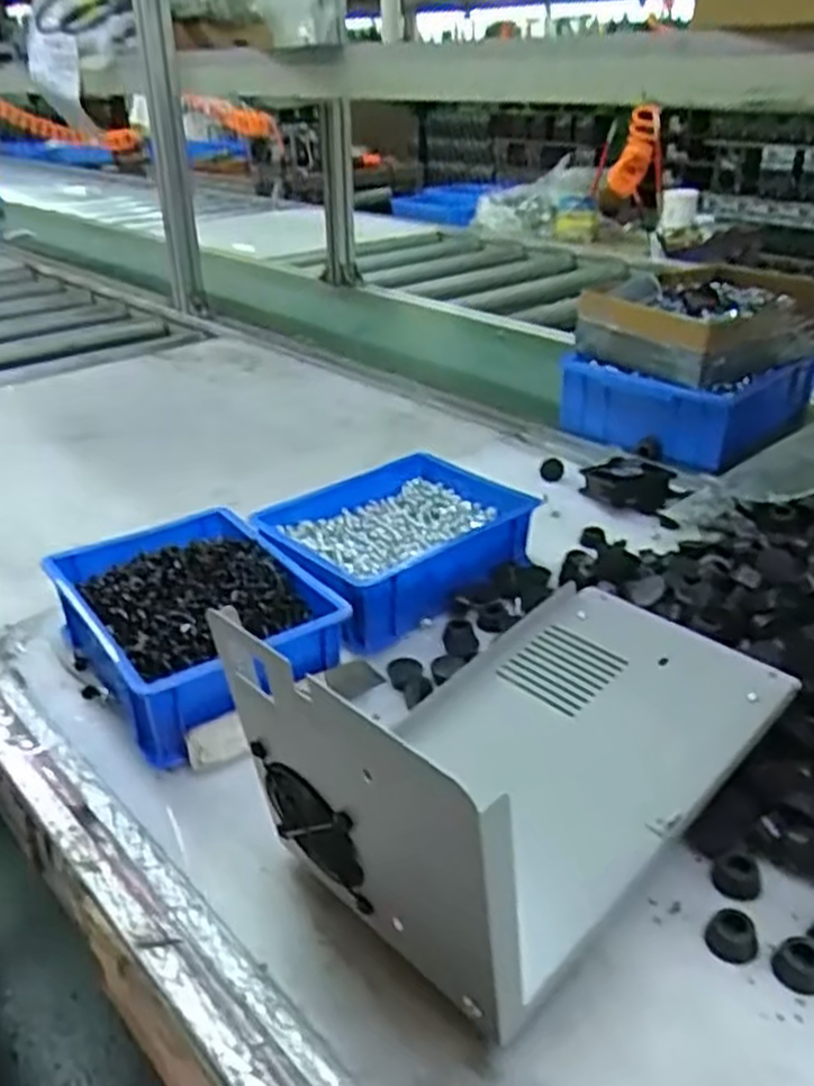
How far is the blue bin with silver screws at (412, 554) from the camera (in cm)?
68.8
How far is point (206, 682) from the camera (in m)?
0.55
